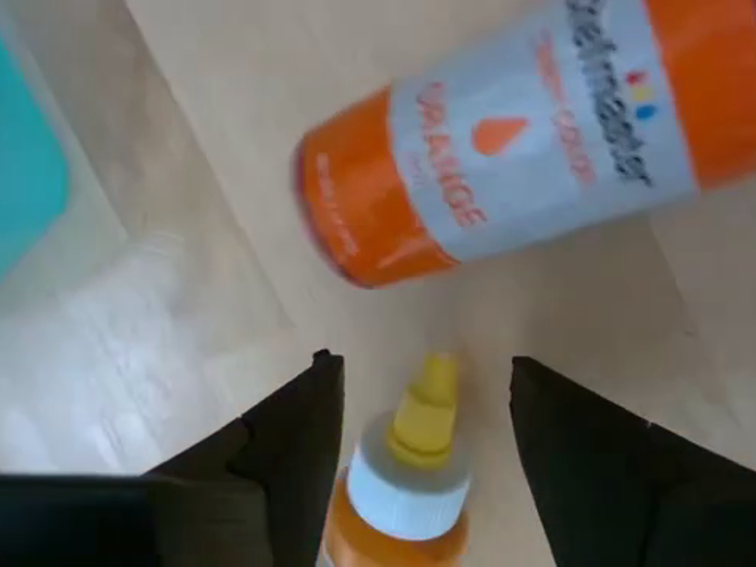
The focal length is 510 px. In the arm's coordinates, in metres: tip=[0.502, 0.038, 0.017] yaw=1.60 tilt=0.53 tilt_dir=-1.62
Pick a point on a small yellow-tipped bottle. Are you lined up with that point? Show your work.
Small yellow-tipped bottle: at (402, 471)
Going straight down, the gripper lands at: (445, 358)
Gap right in the image ≈ -0.001 m
Gap up in the image ≈ -0.018 m
Image right, in the arm's axes = (cos(yaw), sin(yaw)) = (cos(1.60), sin(1.60)) = (-0.029, 1.000)
Image up, in the arm's axes = (-sin(yaw), cos(yaw)) = (-1.000, -0.029)
Move = gap right · image right + gap up · image up = -0.001 · (-0.029, 1.000) + (-0.018) · (-1.000, -0.029) = (0.018, 0.000) m
Goal = tip + move = (0.502, 0.038) + (0.018, 0.000) = (0.520, 0.038) m
Distance to move = √(0.018² + 0.000²) = 0.018 m
Lined up (within 0.02 m)? 0.018 < 0.02, so yes
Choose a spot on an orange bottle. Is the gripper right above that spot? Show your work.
Orange bottle: at (561, 134)
Going straight down, the gripper lands at: (445, 358)
Gap right in the image ≈ 0.026 m
Gap up in the image ≈ 0.050 m
Image right, in the arm's axes = (cos(yaw), sin(yaw)) = (cos(1.60), sin(1.60)) = (-0.029, 1.000)
Image up, in the arm's axes = (-sin(yaw), cos(yaw)) = (-1.000, -0.029)
Move = gap right · image right + gap up · image up = 0.026 · (-0.029, 1.000) + 0.050 · (-1.000, -0.029) = (-0.051, 0.025) m
Goal = tip + move = (0.502, 0.038) + (-0.051, 0.025) = (0.451, 0.063) m
Distance to move = √((-0.051)² + 0.025²) = 0.057 m
Lined up (within 0.02 m)? 0.057 ≥ 0.02, so no
